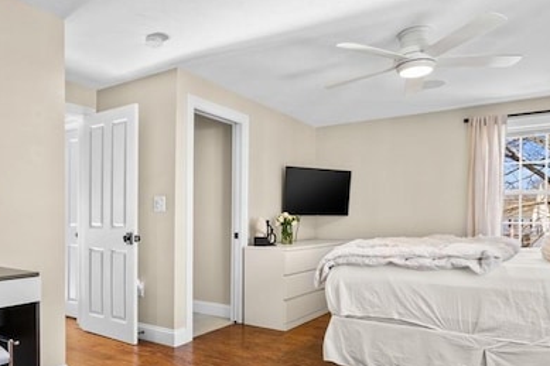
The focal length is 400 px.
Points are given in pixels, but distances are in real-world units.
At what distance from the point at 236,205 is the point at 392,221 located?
2086 millimetres

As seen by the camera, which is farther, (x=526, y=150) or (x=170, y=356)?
(x=526, y=150)

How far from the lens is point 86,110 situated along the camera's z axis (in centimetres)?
384

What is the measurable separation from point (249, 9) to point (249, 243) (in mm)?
2378

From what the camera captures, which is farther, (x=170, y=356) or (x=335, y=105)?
(x=335, y=105)

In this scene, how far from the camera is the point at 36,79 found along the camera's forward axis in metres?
2.46

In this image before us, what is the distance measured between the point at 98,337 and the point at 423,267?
2.80 meters

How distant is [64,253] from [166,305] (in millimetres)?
1125

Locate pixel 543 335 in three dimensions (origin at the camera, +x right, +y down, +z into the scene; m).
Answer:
(1.40, 0.80, 2.09)

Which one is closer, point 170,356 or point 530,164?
point 170,356

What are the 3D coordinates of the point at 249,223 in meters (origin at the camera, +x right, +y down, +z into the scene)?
(-0.27, 0.45, 4.26)

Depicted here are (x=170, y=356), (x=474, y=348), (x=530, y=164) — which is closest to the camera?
(x=474, y=348)

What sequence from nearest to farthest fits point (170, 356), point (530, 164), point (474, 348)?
point (474, 348)
point (170, 356)
point (530, 164)

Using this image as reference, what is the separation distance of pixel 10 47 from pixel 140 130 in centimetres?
138

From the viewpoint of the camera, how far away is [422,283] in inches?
95.2

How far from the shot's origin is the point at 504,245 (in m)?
2.90

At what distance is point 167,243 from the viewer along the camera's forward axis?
11.2 feet

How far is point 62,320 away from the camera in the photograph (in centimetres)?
245

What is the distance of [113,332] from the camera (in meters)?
3.36

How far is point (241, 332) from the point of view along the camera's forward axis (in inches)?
146

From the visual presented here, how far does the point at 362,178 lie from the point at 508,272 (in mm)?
3109

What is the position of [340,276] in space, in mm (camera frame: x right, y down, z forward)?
(431, 627, 2647)

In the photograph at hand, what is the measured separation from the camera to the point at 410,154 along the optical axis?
503cm
